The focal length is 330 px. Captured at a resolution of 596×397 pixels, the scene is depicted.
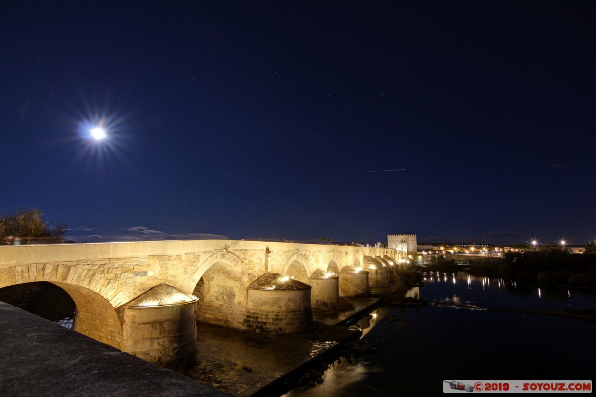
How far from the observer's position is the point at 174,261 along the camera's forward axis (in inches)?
359

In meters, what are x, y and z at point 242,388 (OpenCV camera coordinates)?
(-1.21, 4.17, 7.23)

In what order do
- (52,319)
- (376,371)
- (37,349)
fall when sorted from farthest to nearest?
1. (52,319)
2. (376,371)
3. (37,349)

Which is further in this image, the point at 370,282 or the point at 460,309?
the point at 370,282

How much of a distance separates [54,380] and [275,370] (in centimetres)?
807

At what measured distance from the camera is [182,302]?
25.8 ft

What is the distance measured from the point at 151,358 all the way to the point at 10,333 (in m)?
6.59

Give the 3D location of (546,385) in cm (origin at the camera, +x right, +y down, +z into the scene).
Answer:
(713, 538, 946)

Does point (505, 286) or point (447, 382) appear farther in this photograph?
point (505, 286)

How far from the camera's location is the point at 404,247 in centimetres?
7162

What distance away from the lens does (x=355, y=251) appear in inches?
1041

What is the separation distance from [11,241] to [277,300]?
42.5 ft

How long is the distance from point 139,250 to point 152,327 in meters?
1.88

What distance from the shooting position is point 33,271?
6094 mm

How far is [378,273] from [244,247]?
1677 cm

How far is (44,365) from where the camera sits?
4.11 feet

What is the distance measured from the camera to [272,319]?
1146cm

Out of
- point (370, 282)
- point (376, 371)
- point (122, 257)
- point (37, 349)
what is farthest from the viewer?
point (370, 282)

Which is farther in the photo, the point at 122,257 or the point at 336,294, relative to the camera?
the point at 336,294

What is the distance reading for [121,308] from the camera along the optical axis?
24.7ft

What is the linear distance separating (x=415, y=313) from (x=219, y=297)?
12054 mm

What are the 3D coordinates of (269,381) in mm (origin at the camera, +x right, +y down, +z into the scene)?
(-648, 4241, 7617)

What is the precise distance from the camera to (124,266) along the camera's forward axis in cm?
776
